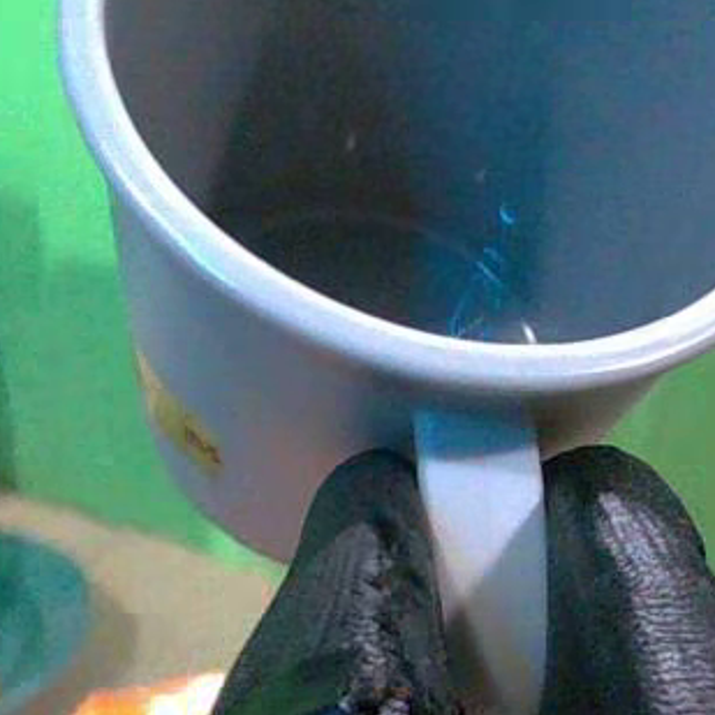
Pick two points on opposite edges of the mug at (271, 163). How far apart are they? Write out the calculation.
Actual size ≈ 6.0 cm
Opposite edges: (61, 46), (653, 377)
Apparent size = √((653 − 61)² + (377 − 46)²) = 678 px
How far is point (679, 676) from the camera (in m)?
0.06
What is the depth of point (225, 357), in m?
0.09
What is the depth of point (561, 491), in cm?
8.2
